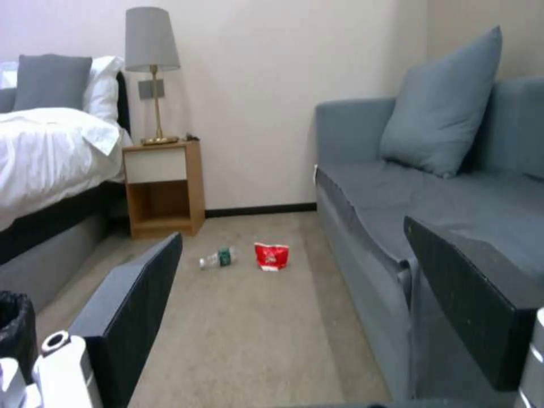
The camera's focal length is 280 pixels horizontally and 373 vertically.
> Range to the point at column 173, row 213? Answer in a sentence.
It's about 1.89 m away.
> The point at column 323, row 250 from the point at column 398, row 233, distance? Tell me briefly.
~0.82 m
> Which lies at a shorter distance from the camera: the point at column 164, row 149 or the point at column 477, row 170? Answer in a sentence.
The closer one is the point at column 477, row 170.
> The point at column 398, row 233 is how far from the camera? Tell me briefly.
Depth: 0.65 m.
> How far do you reckon the point at column 173, row 213 is from the point at column 122, row 229? Tell me briefly.
About 0.37 m apart.
